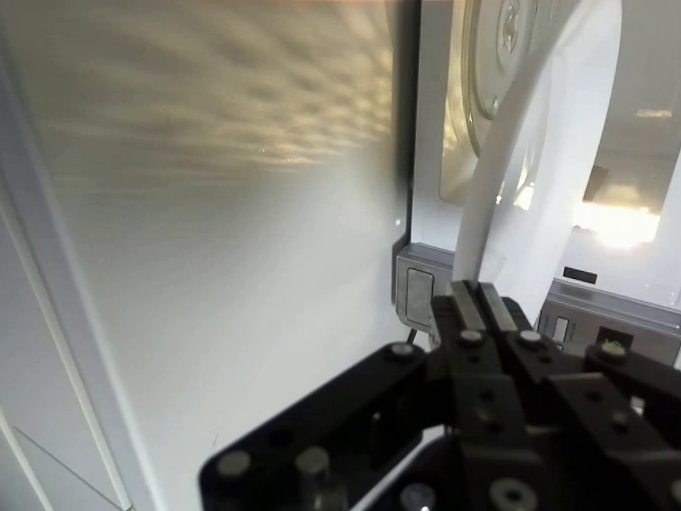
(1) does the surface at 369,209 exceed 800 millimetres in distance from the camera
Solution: No
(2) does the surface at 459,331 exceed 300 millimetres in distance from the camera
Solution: No
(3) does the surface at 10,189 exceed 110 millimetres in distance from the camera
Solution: Yes
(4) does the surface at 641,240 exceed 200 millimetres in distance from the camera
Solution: Yes
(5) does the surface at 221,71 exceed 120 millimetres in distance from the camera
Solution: Yes
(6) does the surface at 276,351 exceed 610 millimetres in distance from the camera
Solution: No
